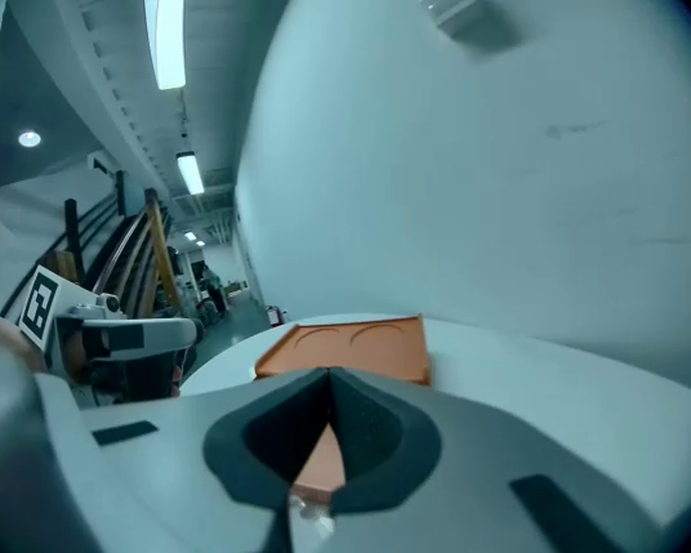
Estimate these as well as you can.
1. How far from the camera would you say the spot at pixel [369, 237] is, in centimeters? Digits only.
54.9
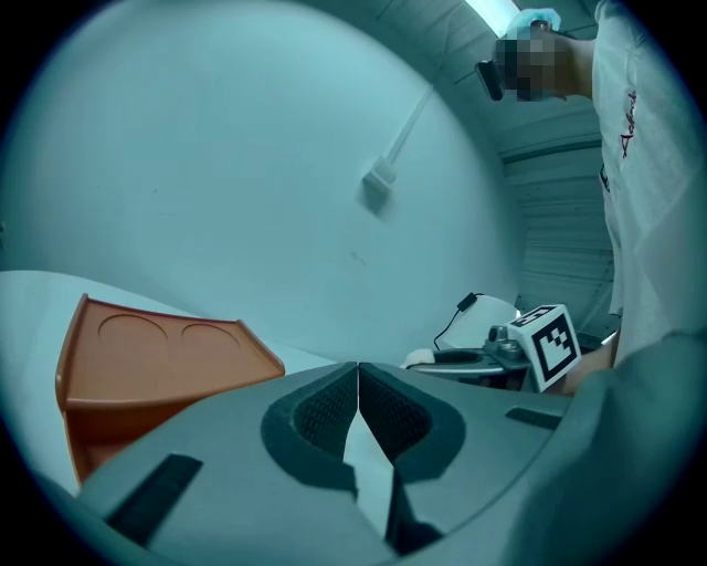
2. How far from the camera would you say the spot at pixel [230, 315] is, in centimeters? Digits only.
35.6
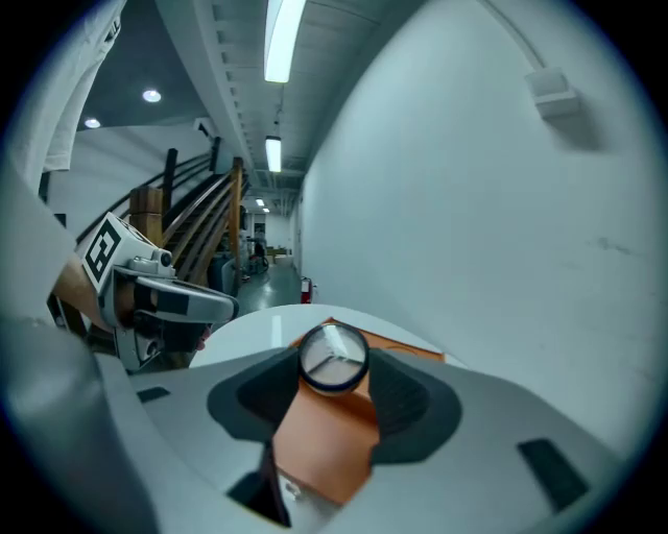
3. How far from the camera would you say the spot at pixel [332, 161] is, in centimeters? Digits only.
124.8
